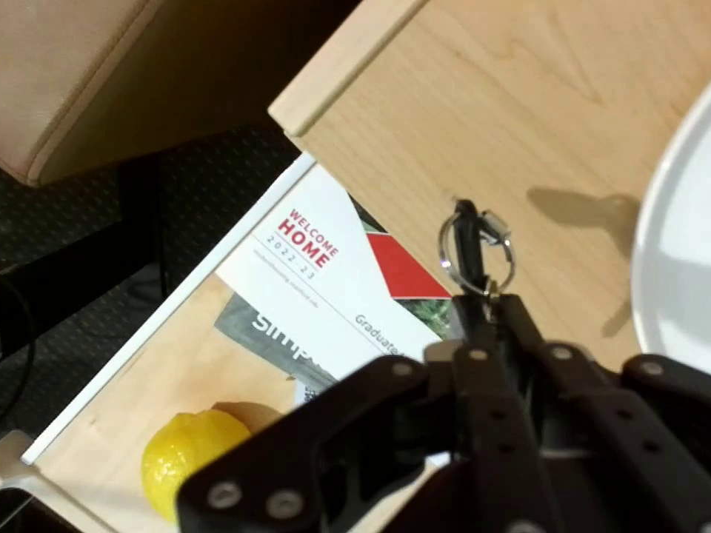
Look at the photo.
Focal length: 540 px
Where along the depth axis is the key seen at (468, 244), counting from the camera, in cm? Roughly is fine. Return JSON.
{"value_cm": 17}

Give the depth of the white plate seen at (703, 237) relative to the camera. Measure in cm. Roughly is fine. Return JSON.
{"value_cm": 24}

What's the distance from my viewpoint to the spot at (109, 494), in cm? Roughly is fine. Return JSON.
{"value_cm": 42}

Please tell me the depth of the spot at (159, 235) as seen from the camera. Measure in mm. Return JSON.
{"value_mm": 1097}

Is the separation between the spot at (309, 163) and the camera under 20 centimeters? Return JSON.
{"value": false}

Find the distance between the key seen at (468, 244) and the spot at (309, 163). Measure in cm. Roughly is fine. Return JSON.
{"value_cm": 16}

